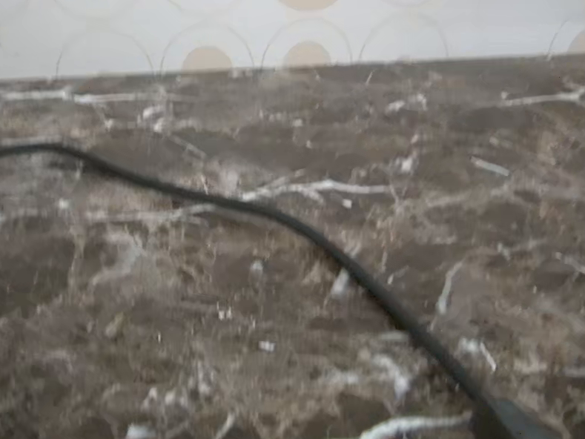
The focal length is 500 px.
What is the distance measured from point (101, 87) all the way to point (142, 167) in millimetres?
141

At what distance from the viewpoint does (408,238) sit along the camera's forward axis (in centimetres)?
31.9

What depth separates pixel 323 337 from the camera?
0.847 ft

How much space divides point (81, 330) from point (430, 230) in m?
0.210

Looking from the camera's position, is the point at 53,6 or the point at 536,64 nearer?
the point at 53,6

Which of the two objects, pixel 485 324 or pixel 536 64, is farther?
pixel 536 64

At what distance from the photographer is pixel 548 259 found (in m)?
0.316

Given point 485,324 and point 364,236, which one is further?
point 364,236

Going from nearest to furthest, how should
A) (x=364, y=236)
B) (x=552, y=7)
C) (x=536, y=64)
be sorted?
(x=364, y=236)
(x=536, y=64)
(x=552, y=7)

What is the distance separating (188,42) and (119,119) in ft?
0.476

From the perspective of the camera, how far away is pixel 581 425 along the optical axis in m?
0.240

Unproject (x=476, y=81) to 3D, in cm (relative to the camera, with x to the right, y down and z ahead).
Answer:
(17.4, -12.9, 49.8)

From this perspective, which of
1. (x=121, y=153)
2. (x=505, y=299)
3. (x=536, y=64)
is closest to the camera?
(x=505, y=299)

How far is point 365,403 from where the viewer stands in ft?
0.771

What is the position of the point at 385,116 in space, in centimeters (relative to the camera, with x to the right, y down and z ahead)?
(7.7, -8.6, 43.5)

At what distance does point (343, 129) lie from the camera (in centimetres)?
41.3

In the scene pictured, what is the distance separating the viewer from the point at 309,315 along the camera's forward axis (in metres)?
0.268

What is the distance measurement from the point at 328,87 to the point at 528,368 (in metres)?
0.288

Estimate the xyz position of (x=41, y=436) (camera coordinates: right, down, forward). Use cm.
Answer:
(-10.5, 8.3, 20.7)

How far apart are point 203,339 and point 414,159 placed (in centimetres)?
21.4

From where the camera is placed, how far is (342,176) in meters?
0.362

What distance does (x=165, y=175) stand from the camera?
0.349m

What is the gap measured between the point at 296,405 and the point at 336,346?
0.118 feet
